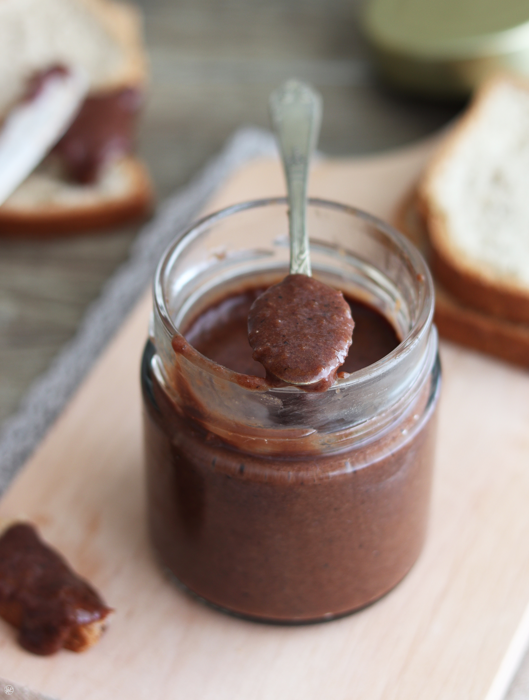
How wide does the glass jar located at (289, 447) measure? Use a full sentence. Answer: Width-wise, the glass jar located at (289, 447) comes in at 6.7 centimetres.
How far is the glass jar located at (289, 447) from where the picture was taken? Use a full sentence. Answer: Along the camera's viewing axis, the glass jar located at (289, 447) is 28.0 centimetres out.
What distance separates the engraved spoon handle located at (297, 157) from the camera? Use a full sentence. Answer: The camera's distance to the engraved spoon handle located at (297, 157) comes out to 32.0 centimetres.
